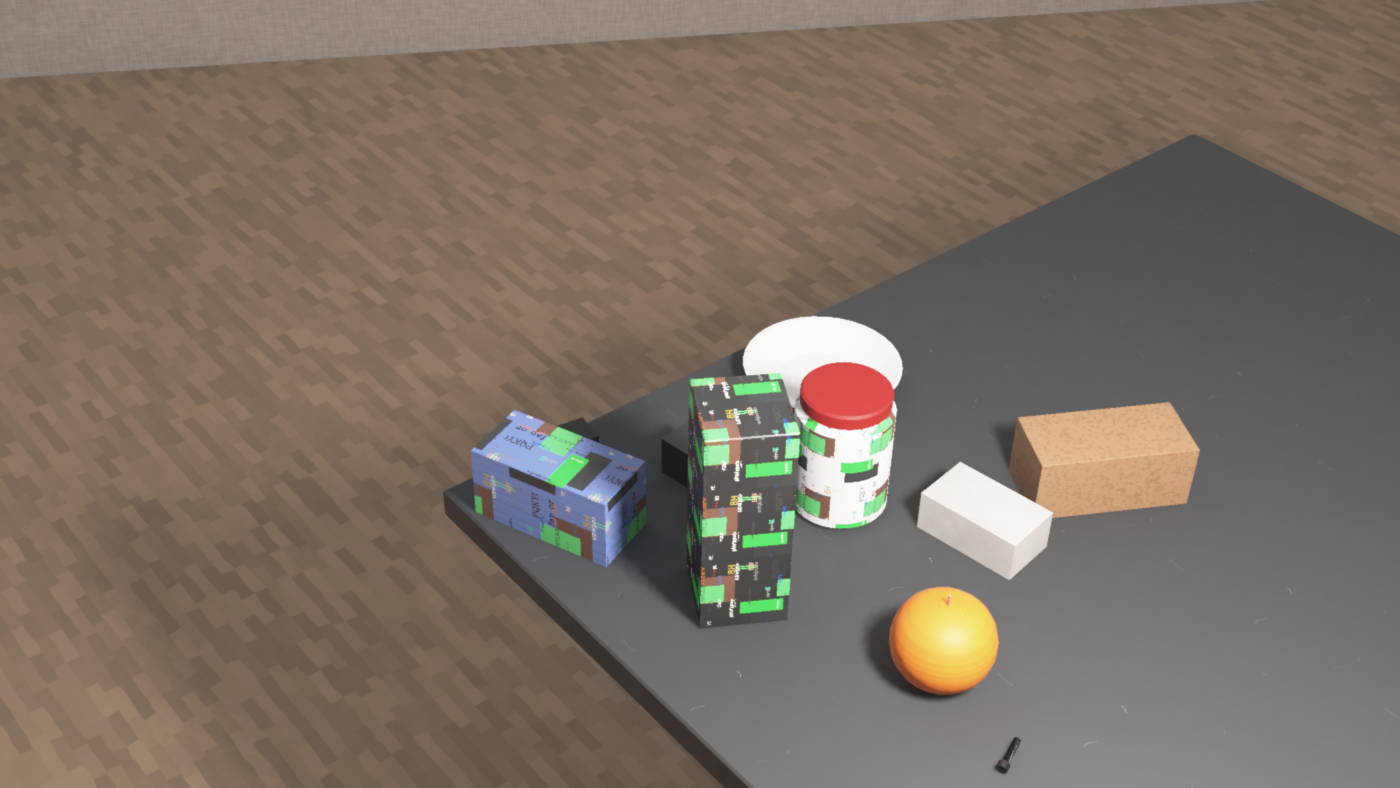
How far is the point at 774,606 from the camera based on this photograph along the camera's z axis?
137.5 centimetres

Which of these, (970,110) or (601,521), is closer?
(601,521)

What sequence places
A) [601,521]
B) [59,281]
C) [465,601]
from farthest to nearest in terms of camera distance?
[59,281]
[465,601]
[601,521]

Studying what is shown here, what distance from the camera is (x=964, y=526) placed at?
1.44m

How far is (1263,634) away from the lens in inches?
54.50

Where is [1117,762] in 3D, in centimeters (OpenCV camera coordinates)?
(30.7, 27.1, 127.9)

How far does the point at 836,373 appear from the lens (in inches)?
56.78

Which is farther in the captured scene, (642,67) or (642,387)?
(642,67)

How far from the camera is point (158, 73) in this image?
356.1 centimetres

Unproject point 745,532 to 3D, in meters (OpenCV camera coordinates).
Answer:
(0.035, 0.105, 1.321)

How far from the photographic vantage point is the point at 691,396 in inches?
51.66

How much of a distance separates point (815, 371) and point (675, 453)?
0.484ft

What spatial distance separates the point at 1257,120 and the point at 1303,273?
1.81m

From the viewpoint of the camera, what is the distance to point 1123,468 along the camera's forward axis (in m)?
1.47

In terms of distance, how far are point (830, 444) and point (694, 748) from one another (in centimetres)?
27.3

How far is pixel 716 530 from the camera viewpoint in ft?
4.31

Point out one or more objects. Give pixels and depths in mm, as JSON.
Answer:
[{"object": "bolt", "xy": [1008, 756], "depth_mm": 1272}]

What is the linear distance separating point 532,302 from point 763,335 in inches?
52.70
